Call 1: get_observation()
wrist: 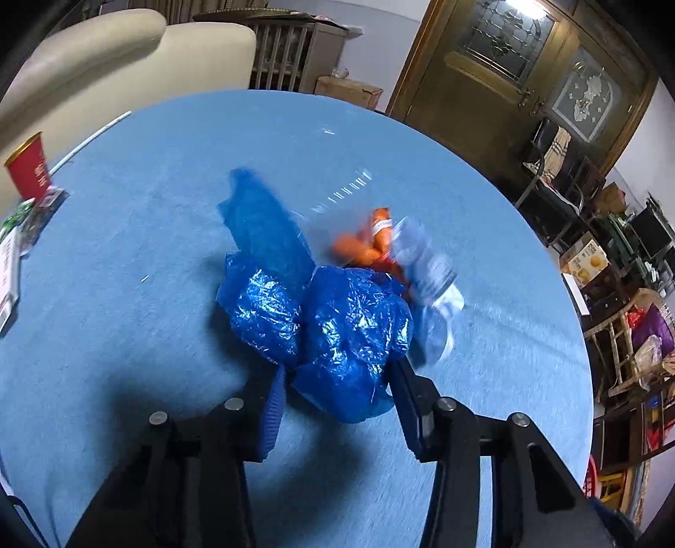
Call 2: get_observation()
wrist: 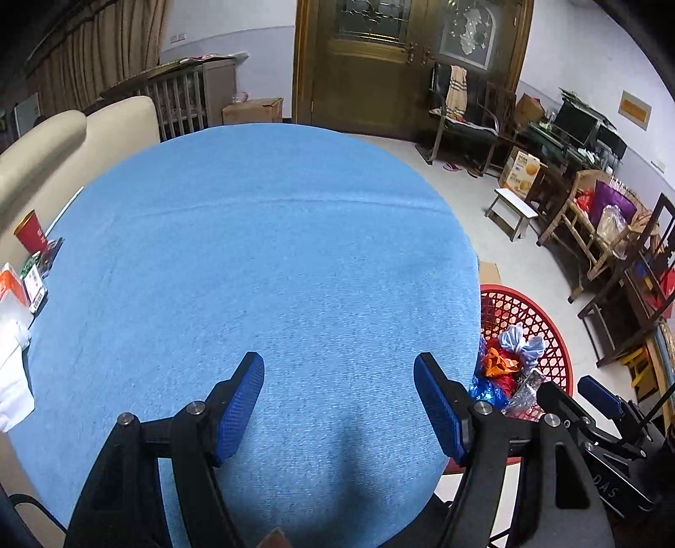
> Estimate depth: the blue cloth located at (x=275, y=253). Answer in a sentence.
Measured from the camera, the blue cloth located at (x=275, y=253) is 0.294 m away.
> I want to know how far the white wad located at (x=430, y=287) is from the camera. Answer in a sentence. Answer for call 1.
The distance from the camera to the white wad located at (x=430, y=287) is 0.123 m.
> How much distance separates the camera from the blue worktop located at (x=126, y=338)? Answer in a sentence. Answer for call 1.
From where the picture was taken, the blue worktop located at (x=126, y=338) is about 0.115 m away.
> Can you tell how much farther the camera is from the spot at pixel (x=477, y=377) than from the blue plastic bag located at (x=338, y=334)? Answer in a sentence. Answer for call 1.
The depth gap between the blue plastic bag located at (x=338, y=334) and the farther spot at pixel (x=477, y=377) is 0.064 m.
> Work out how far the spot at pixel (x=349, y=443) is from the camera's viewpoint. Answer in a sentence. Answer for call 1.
The estimated depth of the spot at pixel (x=349, y=443) from the camera is 0.120 m.
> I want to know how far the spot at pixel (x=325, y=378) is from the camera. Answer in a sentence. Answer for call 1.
Judging by eye, the spot at pixel (x=325, y=378) is 0.094 m from the camera.
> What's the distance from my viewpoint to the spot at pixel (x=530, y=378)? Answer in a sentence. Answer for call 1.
The distance between the lens and the spot at pixel (x=530, y=378) is 0.170 m.
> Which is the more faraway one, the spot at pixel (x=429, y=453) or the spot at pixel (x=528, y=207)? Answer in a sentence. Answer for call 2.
Ranking the spot at pixel (x=429, y=453) and the spot at pixel (x=528, y=207) by depth, the farther comes out as the spot at pixel (x=528, y=207).
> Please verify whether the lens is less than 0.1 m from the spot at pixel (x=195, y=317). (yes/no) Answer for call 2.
no
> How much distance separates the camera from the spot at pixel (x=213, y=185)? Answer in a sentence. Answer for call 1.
Measured from the camera, the spot at pixel (x=213, y=185) is 0.200 m away.
